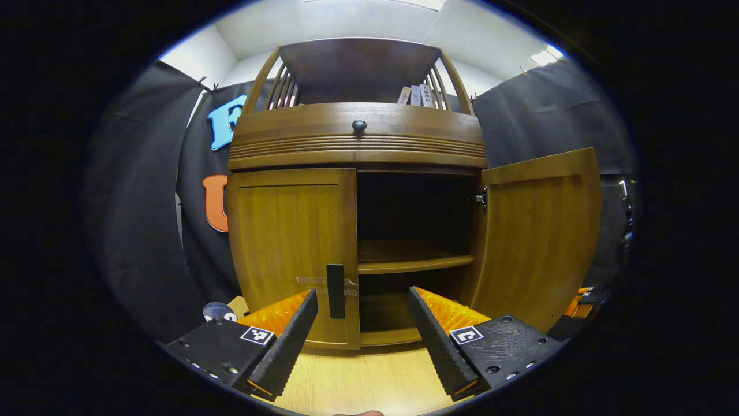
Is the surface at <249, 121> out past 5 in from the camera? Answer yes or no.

Yes.

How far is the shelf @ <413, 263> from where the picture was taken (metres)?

0.344 m.

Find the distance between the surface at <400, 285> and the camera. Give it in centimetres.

67.8 cm.

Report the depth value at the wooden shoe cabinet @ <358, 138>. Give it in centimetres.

30.7 cm.

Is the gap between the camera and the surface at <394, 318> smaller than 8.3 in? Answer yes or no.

No.

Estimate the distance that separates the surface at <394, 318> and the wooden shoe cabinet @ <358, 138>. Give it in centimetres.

54.9 cm.

